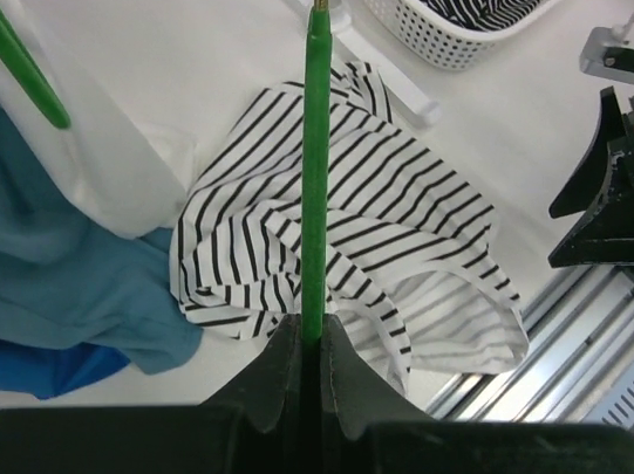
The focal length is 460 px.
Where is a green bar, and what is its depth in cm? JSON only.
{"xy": [317, 122], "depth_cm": 11.2}
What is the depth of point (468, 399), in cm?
46.1
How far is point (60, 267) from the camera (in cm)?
36.7
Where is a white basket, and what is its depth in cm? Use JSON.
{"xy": [451, 47], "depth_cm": 51.3}
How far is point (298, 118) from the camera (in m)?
0.524
